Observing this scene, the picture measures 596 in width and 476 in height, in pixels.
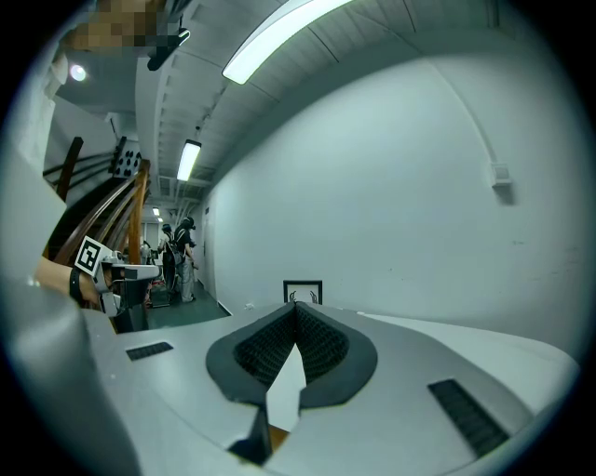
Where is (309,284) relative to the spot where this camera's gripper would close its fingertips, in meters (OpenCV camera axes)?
(0.050, 0.136, 0.414)

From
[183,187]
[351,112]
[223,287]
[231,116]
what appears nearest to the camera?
[351,112]

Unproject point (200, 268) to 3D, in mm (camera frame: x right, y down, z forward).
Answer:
(-2402, 793, 2988)

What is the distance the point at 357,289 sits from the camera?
0.65 metres

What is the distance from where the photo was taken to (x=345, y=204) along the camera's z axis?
0.70m

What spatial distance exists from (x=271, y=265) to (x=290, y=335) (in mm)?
1047

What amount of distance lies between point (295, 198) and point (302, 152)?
34.1cm

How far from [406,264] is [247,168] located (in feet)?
5.51

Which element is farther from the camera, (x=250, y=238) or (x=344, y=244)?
(x=250, y=238)

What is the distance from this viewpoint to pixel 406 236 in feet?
1.67

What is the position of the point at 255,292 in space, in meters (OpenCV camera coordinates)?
(-0.415, 0.548, 1.270)

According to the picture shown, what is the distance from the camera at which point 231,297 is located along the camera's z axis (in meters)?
1.69

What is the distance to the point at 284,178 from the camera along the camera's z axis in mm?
1027

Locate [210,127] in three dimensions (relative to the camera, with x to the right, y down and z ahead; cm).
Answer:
(-116.0, -144.0, 139.8)

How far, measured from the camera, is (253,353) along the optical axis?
6.1 cm

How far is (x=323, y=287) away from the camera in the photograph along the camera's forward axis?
779 mm

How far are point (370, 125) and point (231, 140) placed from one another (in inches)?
77.02

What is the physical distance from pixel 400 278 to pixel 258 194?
126.0 centimetres

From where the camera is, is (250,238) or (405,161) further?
(250,238)

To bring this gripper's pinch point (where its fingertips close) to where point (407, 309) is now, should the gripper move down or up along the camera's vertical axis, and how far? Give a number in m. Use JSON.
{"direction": "down", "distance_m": 0.270}

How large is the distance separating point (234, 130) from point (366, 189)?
1922 millimetres

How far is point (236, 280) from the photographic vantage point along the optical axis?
1.56 m

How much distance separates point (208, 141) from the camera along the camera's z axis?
5.394 ft

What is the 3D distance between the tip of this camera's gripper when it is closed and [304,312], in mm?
17

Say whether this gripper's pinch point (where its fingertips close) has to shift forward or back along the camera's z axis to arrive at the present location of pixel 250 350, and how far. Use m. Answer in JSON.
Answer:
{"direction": "back", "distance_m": 0.047}

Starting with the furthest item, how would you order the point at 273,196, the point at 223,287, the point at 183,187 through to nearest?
the point at 183,187 → the point at 223,287 → the point at 273,196

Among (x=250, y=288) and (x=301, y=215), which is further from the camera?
(x=250, y=288)
